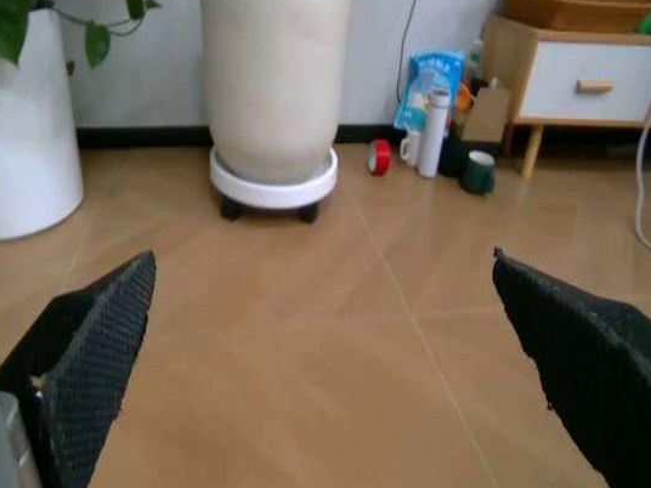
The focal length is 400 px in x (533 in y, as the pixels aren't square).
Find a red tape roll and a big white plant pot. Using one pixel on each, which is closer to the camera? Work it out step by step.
Red tape roll: pixel (378, 164), depth ≈ 136.5 cm
Big white plant pot: pixel (276, 21), depth ≈ 87.7 cm
Compare the depths: 87.7 < 136.5
Answer: big white plant pot
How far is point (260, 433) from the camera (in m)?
0.669
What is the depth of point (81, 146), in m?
1.444
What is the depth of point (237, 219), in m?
1.147
